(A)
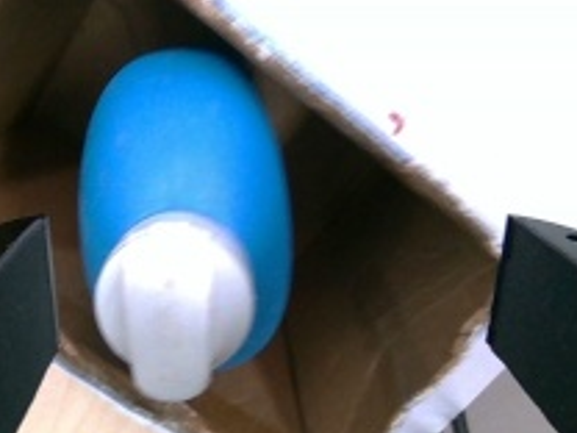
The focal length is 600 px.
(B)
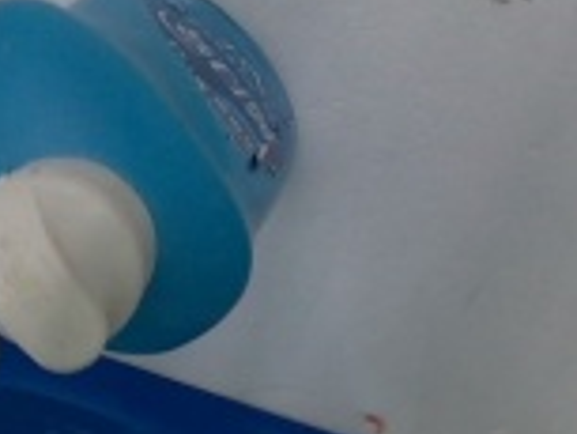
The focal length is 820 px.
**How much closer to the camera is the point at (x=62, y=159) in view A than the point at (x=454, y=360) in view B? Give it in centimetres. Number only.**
8.5

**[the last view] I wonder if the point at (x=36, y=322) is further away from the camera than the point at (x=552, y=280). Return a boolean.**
False

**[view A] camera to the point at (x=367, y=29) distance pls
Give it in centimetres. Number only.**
29.6

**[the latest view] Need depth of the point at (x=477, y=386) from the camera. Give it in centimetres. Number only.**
35.4

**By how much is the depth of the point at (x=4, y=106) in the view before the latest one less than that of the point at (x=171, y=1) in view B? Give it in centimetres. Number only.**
4.3

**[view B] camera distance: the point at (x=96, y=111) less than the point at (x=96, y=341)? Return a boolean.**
False

